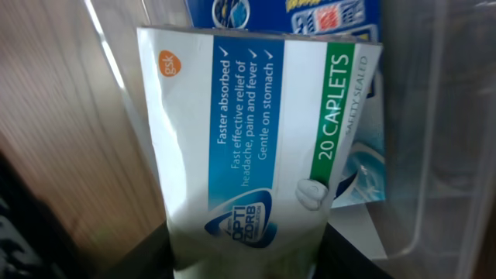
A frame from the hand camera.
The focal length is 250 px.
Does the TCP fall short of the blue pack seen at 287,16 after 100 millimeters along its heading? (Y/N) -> N
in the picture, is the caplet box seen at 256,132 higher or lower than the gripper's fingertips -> Higher
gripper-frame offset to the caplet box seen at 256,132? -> 3 millimeters right, then 49 millimeters up, then 19 millimeters back
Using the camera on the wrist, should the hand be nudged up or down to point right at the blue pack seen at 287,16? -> Up
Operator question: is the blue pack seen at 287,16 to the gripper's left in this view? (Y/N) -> N
